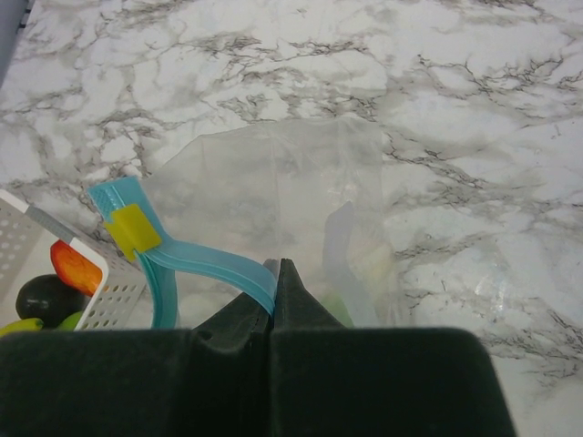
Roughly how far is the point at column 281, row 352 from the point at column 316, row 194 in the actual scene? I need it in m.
0.387m.
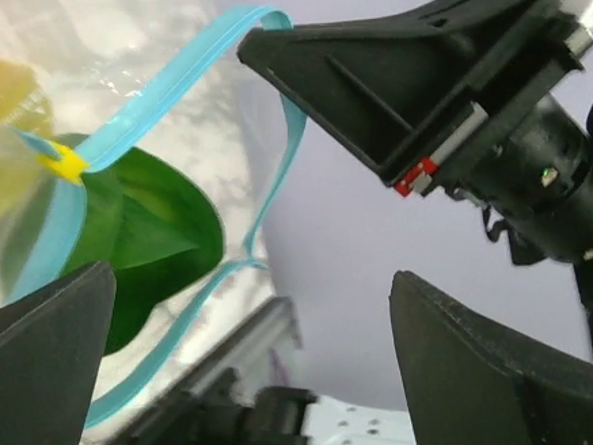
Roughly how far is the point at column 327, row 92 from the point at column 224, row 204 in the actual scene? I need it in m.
0.511m.
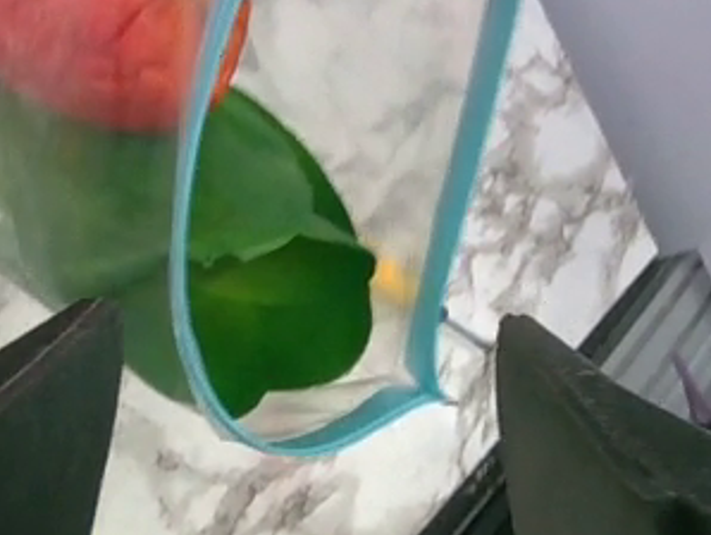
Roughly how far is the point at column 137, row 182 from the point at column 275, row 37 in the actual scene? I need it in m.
0.343m.
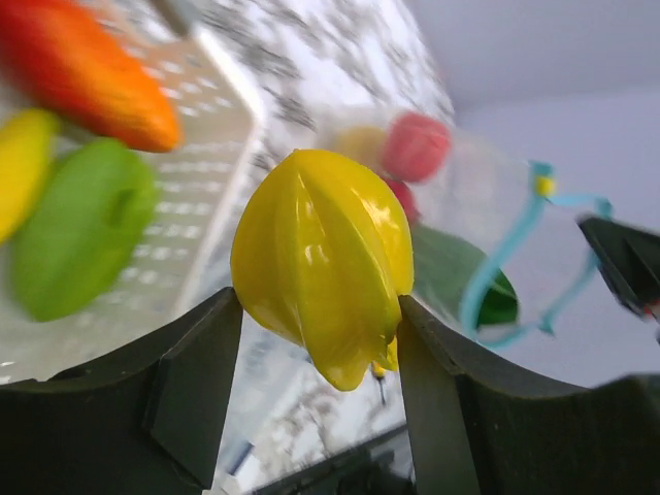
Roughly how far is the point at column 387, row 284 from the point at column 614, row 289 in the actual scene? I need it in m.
0.336m.
